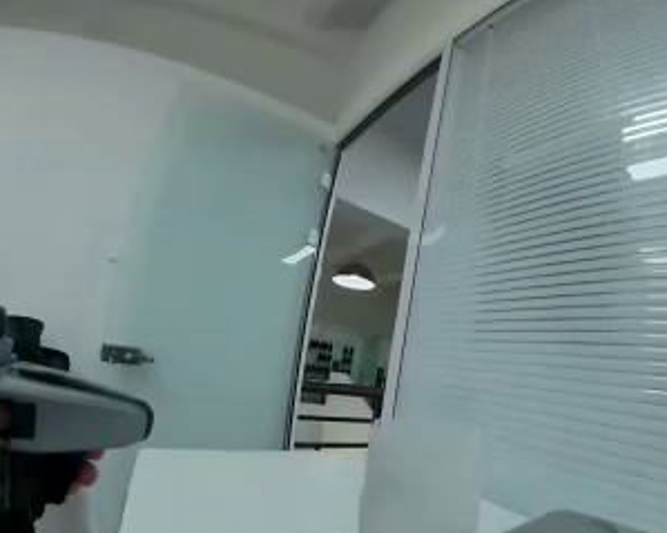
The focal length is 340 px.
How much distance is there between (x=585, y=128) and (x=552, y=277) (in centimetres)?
33.6

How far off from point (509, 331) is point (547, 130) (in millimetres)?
471

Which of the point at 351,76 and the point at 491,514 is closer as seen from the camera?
the point at 491,514

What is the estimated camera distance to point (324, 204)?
187.6 cm

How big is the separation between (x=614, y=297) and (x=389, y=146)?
2.02 m

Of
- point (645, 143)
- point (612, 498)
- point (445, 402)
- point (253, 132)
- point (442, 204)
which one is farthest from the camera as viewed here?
point (253, 132)

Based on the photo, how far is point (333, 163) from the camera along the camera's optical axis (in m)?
1.95

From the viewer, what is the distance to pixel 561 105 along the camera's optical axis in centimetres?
66.8

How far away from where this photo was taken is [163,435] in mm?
1322

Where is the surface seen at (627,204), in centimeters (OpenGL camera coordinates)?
(48.7, 14.6, -46.3)

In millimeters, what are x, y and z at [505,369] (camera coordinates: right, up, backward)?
(335, -189, -580)

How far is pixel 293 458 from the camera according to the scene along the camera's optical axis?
693 mm

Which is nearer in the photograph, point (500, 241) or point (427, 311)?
point (500, 241)

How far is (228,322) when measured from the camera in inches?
61.09

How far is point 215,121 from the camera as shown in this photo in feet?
5.65

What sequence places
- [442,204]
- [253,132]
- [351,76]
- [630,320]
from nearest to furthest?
[630,320], [442,204], [253,132], [351,76]

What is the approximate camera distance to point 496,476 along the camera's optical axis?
503 mm

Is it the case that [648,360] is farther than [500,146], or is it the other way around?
[500,146]

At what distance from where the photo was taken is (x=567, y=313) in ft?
1.65

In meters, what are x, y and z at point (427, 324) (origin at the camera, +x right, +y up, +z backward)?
(0.239, -0.142, -0.838)

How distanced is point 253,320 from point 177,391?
18.40 inches

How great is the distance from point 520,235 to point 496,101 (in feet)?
1.49

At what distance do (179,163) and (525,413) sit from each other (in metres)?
1.71
